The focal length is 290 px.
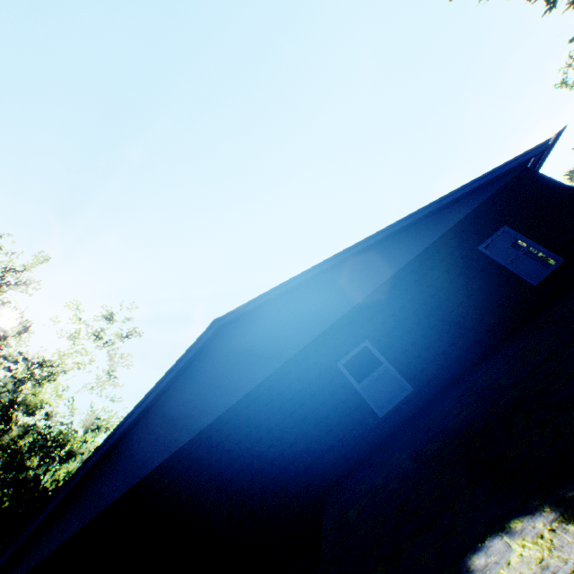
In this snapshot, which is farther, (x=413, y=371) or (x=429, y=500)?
(x=413, y=371)

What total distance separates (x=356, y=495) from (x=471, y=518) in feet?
9.62

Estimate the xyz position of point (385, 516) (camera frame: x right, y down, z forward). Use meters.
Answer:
(1.35, 3.15, 3.95)

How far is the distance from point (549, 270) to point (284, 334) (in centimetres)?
694

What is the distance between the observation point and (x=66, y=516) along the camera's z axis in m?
7.77

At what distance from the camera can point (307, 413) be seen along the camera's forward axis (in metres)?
7.24

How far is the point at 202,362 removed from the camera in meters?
8.66

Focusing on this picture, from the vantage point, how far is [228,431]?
7.58 meters

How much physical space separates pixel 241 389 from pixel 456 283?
649cm

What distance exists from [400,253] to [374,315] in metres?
2.09

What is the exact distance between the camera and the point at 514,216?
8.00 metres

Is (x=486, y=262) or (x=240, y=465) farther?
(x=486, y=262)

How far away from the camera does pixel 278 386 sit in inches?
305

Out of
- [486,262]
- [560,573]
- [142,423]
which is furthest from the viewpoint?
[142,423]

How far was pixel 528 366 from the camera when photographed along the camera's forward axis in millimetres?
4762

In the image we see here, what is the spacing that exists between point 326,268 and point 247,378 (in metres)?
3.85

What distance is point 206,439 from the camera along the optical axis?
764 cm

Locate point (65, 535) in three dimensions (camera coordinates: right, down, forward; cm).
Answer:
(-582, 655, 755)

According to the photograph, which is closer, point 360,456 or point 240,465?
point 360,456

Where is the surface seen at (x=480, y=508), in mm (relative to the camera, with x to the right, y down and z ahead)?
(1911, 2186, 2838)

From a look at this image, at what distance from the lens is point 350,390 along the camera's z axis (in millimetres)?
7207

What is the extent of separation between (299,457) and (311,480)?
52 cm

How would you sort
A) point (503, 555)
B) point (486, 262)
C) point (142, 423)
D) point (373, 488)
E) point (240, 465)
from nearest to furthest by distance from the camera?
1. point (503, 555)
2. point (373, 488)
3. point (240, 465)
4. point (486, 262)
5. point (142, 423)
